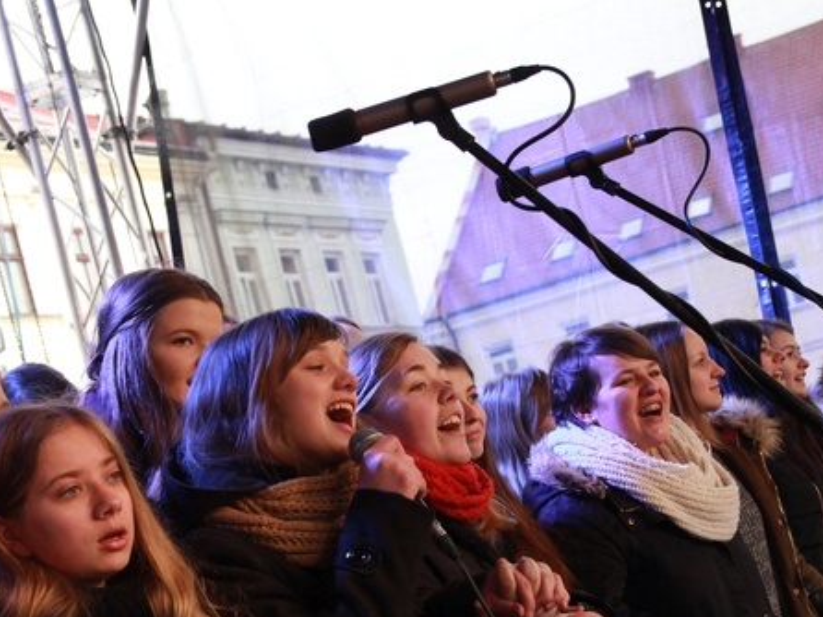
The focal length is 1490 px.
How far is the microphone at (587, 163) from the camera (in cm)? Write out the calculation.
Opposite edges: (498, 196), (664, 129)
Physical size across the line of sight ≈ 34.7 cm
Size in the image = √((664 − 498)² + (196 − 129)²) = 179 px
Depth = focal length × physical size / size in the image = 1490 × 34.7 / 179 = 288.8 cm
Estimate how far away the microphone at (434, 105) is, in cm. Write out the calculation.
Opposite edges: (309, 138), (540, 68)
Physical size across the line of sight ≈ 40.4 cm
Size in the image = √((540 − 309)² + (138 − 68)²) = 241 px
Depth = focal length × physical size / size in the image = 1490 × 40.4 / 241 = 249.8 cm
